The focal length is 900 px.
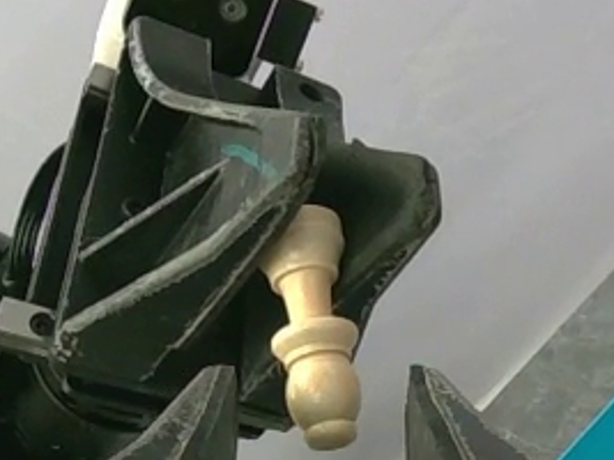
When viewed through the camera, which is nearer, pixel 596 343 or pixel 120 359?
pixel 120 359

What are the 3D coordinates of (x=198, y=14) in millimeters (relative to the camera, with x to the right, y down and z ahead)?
(-32, -65, 277)

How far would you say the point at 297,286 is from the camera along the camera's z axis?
6.25 inches

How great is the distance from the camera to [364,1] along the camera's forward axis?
2.168 feet

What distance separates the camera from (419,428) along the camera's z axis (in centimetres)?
13.8

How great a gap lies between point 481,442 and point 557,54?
643 millimetres

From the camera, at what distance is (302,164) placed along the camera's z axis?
0.142 metres

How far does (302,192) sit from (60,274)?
0.094m

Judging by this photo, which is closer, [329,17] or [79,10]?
[79,10]

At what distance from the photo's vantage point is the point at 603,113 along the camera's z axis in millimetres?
727

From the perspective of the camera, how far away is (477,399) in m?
0.760

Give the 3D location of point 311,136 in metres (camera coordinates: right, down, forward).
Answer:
(0.001, -0.015, 0.144)

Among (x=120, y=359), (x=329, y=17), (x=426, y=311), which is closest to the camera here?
(x=120, y=359)

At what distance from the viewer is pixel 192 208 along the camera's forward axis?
184 mm

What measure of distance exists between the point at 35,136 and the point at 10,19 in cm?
7.8

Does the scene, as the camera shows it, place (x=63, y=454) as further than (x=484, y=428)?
Yes

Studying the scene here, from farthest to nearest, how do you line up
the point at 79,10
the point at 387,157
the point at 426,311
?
the point at 426,311 > the point at 79,10 > the point at 387,157

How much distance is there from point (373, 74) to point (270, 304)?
0.504 m

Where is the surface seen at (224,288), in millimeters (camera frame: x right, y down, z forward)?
(-15, 11, 166)

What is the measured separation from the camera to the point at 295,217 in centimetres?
16.1

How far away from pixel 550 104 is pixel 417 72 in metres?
0.116

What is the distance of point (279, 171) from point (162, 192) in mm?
83

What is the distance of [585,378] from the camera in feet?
2.000
